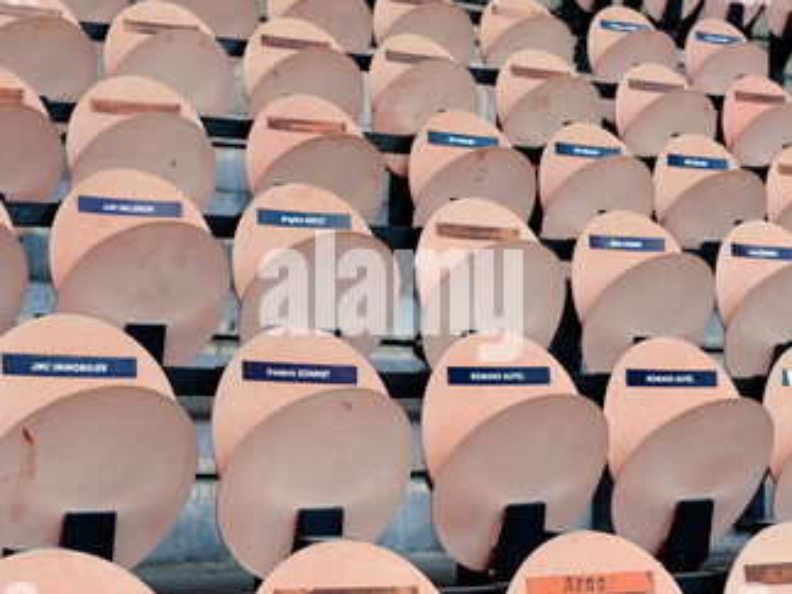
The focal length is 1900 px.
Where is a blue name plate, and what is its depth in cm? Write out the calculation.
Location: (69, 367)
Opposite edges: (1, 365), (135, 367)
Size in pixels = sqrt((135 - 1)**2 + (367 - 365)**2) = 134 px
True size ~ 25.7 cm
Depth = focal length * true size / size in pixels = 1900 * 25.7 / 134 = 364.4 cm
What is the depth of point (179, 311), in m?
4.277
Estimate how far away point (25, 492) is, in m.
3.445
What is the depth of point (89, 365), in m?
3.655
